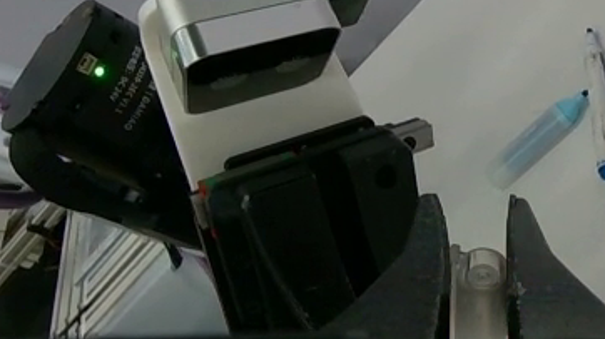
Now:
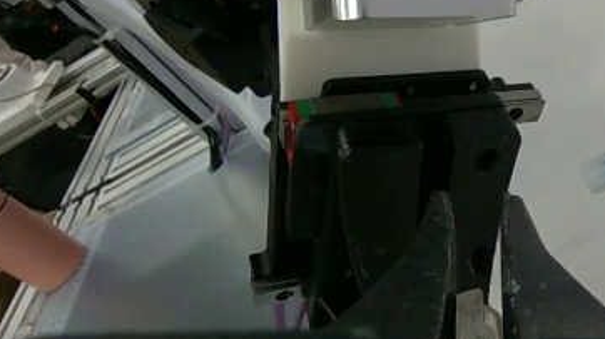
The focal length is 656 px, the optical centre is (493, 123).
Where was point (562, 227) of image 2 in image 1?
[483, 231]
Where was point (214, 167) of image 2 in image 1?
[176, 266]
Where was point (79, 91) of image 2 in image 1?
[30, 228]
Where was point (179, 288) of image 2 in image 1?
out of view
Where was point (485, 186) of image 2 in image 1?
moved
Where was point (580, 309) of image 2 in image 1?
on the gripper
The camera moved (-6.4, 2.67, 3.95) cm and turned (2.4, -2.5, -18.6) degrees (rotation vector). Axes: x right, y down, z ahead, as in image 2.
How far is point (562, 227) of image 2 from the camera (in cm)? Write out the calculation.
Match in image 1: (483, 231)
Lens distortion: small
Corrected for the turn = (483, 231) rotated by (-2.4, 2.5, 18.6) degrees = (473, 255)
Shift in x = 473 - 562 = -89 px
Pixels from centre = 473 - 493 = -20 px
Depth = (focal length * move right - pixels from centre * move ahead) / shift = (656 * (-6.4) - (-20) * 3.95) / (-89) = (-4198.4 - (-79)) / (-89) = -4119.4 / (-89) = 46.3 cm
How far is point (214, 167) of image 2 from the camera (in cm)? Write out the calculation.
Match in image 1: (176, 266)
Lens distortion: small
Corrected for the turn = (176, 266) rotated by (-2.4, 2.5, 18.6) degrees = (175, 188)
Shift in x = 175 - 214 = -39 px
Pixels from centre = 175 - 493 = -318 px
Depth = (focal length * move right - pixels from centre * move ahead) / shift = (656 * (-6.4) - (-318) * 3.95) / (-39) = (-4198.4 - (-1256.1)) / (-39) = -2942.3 / (-39) = 75.4 cm
